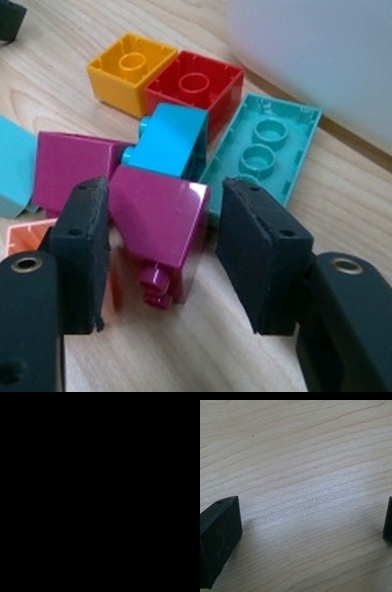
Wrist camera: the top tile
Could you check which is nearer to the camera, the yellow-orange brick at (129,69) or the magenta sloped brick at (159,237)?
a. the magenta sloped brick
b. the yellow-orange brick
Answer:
a
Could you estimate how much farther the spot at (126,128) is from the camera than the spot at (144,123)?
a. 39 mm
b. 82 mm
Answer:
a
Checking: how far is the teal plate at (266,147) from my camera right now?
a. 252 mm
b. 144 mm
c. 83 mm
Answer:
b
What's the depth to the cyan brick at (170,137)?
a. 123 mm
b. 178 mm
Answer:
a
